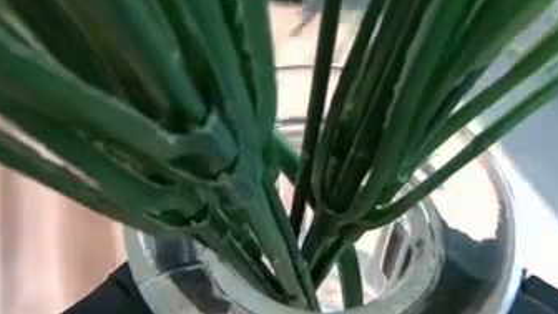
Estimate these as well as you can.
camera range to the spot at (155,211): 67 millimeters
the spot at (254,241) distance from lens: 79 millimeters
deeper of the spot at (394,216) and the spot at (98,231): the spot at (98,231)
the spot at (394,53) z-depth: 65 millimeters
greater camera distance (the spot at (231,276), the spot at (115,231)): the spot at (115,231)
